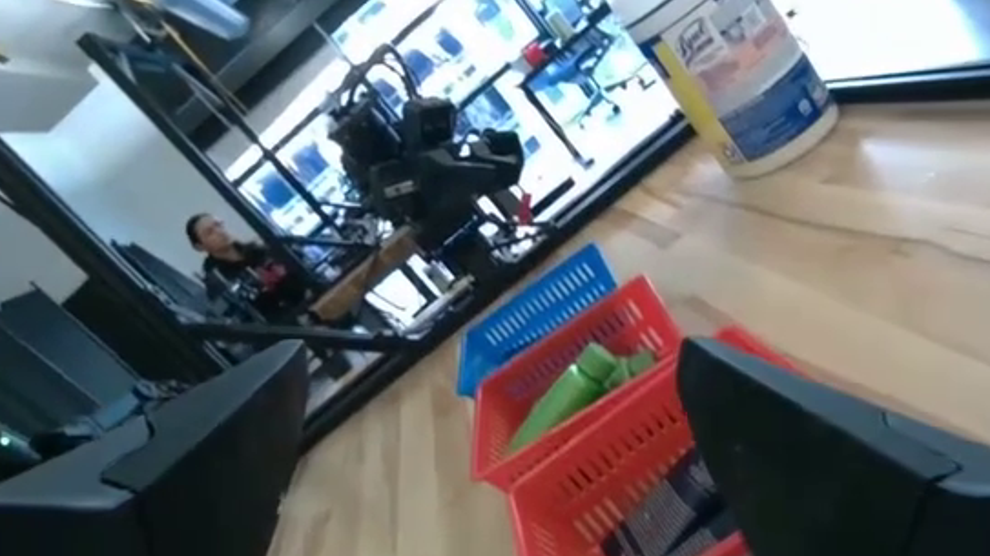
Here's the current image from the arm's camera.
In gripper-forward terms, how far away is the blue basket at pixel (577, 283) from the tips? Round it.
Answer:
The blue basket at pixel (577, 283) is 41 cm ahead.
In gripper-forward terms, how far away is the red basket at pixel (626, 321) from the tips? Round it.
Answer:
The red basket at pixel (626, 321) is 29 cm ahead.
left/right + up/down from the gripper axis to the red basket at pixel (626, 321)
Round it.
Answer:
In the gripper's own frame, pointing the fingers straight at the red basket at pixel (626, 321) calls for a shift of 12 cm to the right and 13 cm down.
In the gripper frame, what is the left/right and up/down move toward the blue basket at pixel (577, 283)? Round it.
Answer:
To center the blue basket at pixel (577, 283) on the tool axis, the gripper moves 10 cm to the right and 15 cm down.
